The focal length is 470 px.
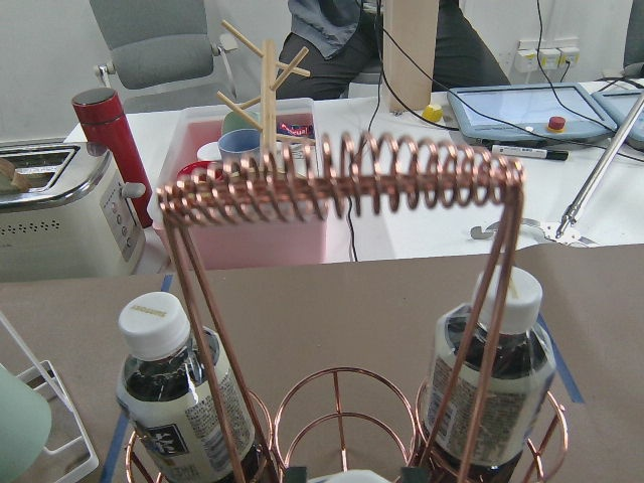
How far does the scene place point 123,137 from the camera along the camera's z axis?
0.70 meters

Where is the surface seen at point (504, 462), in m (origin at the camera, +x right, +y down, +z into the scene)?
(0.106, 0.127, 0.271)

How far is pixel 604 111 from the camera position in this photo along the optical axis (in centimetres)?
95.1

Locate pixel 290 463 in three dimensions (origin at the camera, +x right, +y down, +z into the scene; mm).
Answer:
(-26, 179, 383)

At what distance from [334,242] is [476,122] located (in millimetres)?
433

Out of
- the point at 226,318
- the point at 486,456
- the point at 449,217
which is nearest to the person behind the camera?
the point at 486,456

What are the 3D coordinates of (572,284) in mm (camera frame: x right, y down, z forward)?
(272, 44, 510)

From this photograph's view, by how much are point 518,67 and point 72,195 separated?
7.641 ft

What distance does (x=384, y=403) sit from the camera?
41.9cm

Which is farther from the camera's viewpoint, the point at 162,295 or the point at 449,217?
the point at 449,217

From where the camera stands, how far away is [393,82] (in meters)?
1.02

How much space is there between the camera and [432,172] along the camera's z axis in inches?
4.58

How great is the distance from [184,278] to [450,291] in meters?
0.40

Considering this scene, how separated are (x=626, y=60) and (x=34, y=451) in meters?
1.91

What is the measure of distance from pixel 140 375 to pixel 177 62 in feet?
6.60

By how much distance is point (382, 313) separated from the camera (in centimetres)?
49.6

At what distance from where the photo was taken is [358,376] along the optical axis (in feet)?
1.45

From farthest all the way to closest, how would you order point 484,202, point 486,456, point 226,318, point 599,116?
point 599,116, point 226,318, point 486,456, point 484,202

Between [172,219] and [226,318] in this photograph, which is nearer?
[172,219]

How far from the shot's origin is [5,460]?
295 mm

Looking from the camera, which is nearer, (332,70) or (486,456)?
(486,456)

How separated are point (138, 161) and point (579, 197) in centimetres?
70.0

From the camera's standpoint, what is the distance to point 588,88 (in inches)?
42.22
